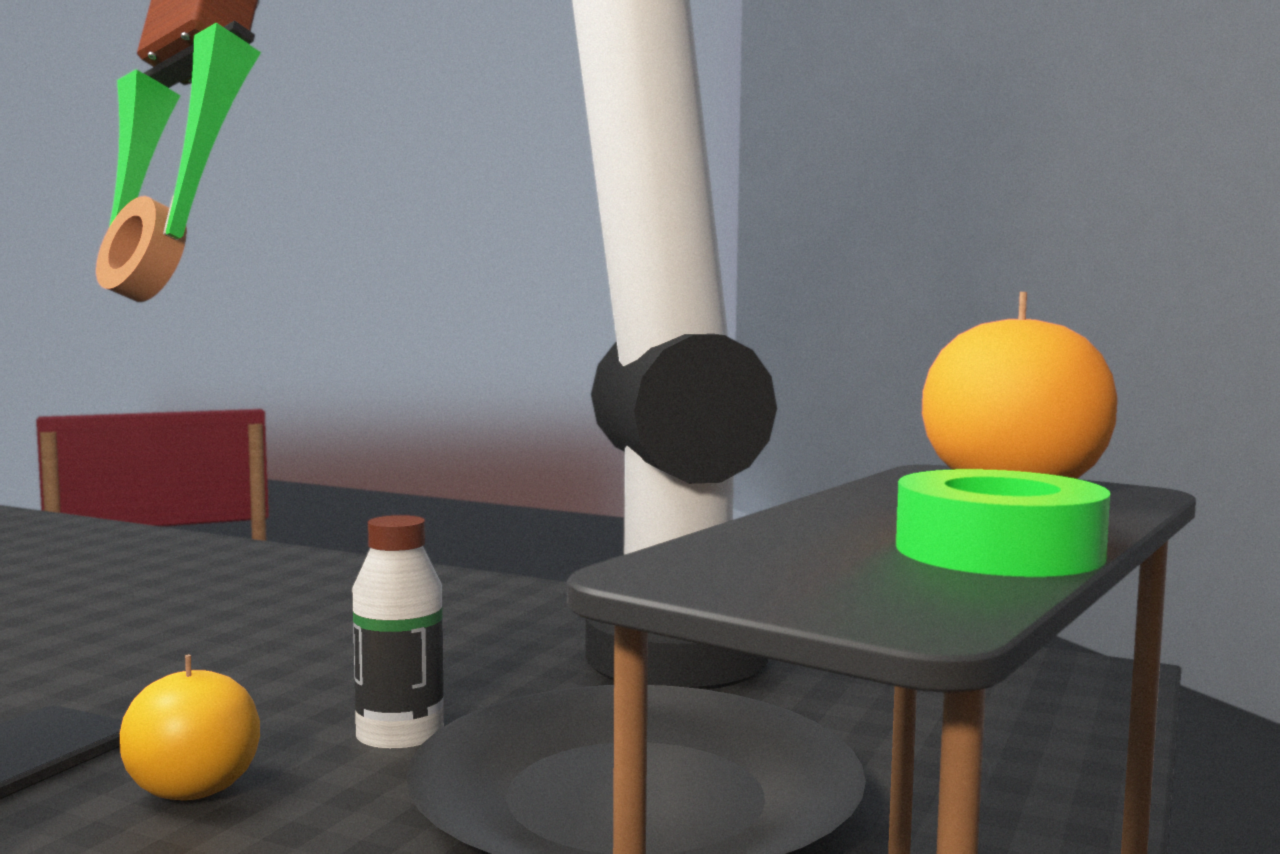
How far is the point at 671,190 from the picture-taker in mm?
700

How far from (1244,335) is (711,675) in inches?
112.06

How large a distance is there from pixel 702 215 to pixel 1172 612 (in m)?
3.077

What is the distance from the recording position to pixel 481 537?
5.097 metres

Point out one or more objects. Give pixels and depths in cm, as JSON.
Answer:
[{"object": "plate", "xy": [696, 775], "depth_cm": 59.0}]

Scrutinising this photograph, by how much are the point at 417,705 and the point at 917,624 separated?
42.0 centimetres

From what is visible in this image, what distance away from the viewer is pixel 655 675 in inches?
28.27

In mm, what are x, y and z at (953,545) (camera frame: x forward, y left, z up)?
(318, -84, -32)

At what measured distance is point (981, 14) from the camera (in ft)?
13.020

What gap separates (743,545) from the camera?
1.130ft

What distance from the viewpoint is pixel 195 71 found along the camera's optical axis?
25.83 inches

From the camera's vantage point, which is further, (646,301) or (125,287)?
(646,301)

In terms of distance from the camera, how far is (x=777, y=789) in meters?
0.570

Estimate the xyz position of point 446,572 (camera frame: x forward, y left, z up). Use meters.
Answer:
(1.002, 0.164, -0.123)

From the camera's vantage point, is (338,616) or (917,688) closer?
(917,688)

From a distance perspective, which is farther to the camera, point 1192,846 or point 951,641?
point 1192,846

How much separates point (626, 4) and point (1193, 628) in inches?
122.90

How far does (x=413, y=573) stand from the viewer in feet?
2.059
